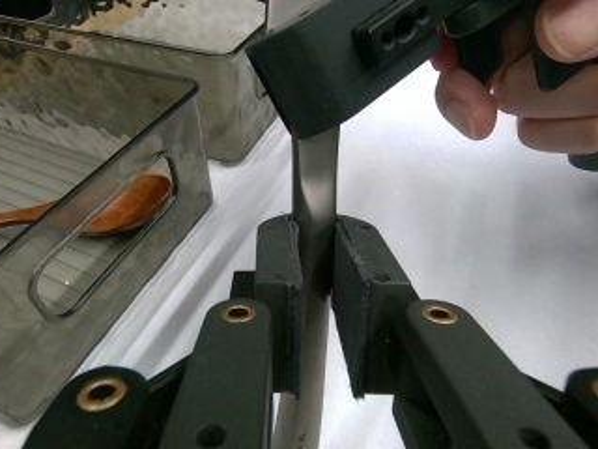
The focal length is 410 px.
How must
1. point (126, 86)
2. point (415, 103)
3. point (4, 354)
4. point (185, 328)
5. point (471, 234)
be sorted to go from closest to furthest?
1. point (4, 354)
2. point (185, 328)
3. point (126, 86)
4. point (471, 234)
5. point (415, 103)

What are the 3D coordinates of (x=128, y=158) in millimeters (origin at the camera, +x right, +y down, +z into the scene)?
(-69, -27, 160)

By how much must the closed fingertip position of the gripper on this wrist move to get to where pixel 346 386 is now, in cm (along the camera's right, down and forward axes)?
(1.6, 6.2, 6.0)

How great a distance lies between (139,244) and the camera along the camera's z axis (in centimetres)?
18.6

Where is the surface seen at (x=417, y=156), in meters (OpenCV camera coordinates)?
(0.081, -0.047, 0.284)

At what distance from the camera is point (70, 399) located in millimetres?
51

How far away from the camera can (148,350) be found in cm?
18.1

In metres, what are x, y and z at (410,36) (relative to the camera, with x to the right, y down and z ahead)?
(0.024, -0.041, 0.090)

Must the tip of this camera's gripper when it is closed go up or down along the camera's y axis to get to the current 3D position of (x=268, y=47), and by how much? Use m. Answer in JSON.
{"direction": "up", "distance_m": 0.040}

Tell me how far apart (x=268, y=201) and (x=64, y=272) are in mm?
119

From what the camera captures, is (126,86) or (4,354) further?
(126,86)

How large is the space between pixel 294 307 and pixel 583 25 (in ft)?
0.338

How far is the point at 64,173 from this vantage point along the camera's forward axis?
0.260 meters

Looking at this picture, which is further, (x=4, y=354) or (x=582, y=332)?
(x=582, y=332)

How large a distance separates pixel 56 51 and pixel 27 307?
0.156 metres

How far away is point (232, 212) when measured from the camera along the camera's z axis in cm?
24.1

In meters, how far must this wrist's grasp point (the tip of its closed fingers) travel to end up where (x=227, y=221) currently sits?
0.131

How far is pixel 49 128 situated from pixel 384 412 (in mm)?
273

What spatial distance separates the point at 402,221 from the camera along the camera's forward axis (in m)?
0.242

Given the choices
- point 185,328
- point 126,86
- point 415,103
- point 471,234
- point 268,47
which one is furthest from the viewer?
point 415,103

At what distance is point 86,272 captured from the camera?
20.6 cm

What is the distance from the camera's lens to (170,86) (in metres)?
0.202

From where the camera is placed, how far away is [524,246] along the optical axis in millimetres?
231

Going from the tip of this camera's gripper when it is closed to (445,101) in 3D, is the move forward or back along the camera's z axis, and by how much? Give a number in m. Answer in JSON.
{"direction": "forward", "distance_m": 0.035}

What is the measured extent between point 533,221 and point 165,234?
0.691ft

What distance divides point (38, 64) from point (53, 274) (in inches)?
4.99
